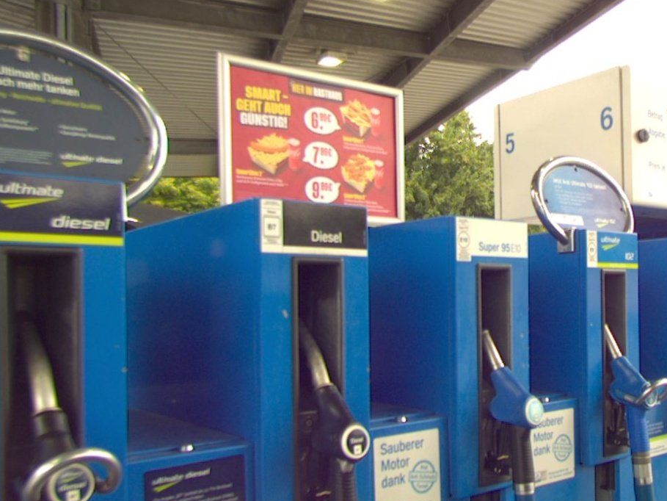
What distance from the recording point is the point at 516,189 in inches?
60.2

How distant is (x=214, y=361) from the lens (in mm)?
2454

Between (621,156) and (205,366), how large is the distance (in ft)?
4.74

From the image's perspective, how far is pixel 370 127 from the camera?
5.52 feet

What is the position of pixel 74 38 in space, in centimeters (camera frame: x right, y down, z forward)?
(-35, -28, 110)

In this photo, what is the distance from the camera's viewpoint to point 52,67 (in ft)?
3.64

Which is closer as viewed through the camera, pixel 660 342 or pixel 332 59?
pixel 332 59

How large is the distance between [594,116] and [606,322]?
1.95 feet

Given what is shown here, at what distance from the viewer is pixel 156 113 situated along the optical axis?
122 centimetres

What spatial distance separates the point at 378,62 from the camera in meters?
1.68

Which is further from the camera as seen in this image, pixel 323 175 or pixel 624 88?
pixel 624 88

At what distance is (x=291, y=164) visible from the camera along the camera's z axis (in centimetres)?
148

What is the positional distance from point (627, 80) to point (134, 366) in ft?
5.44

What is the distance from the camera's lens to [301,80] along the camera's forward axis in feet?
4.44

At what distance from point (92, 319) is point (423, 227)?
69cm

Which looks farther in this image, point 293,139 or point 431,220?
point 431,220

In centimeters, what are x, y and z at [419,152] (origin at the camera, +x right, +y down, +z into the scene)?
(19, -21, 160)

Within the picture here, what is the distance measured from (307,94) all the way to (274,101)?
22 cm

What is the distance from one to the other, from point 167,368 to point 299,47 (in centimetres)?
126

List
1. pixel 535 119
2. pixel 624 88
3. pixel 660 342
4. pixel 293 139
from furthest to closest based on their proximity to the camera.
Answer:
1. pixel 660 342
2. pixel 535 119
3. pixel 624 88
4. pixel 293 139

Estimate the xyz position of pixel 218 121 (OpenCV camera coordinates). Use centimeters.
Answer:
(-16, -17, 108)

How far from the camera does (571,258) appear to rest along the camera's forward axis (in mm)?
1681

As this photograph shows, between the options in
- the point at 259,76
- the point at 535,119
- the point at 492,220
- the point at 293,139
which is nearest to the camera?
the point at 293,139
